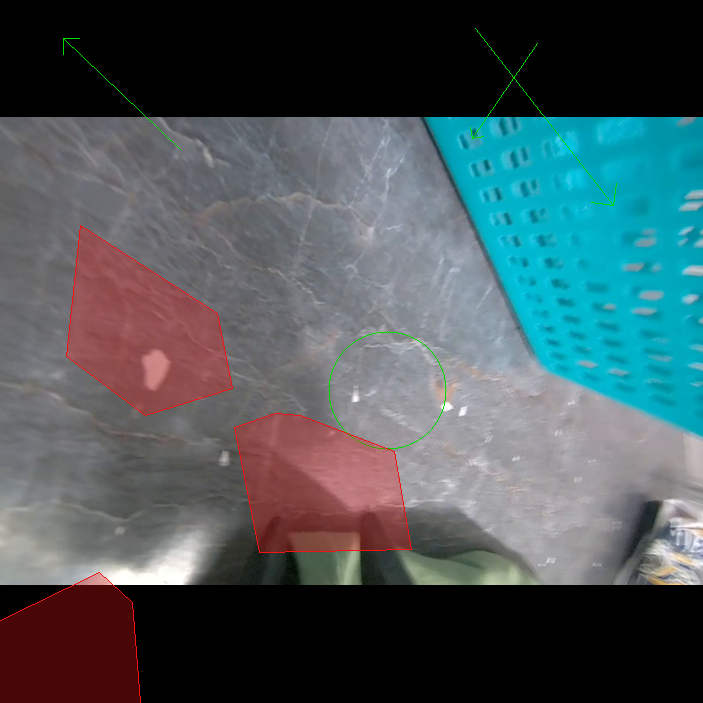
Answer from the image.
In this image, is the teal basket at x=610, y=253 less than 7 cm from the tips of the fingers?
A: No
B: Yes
A
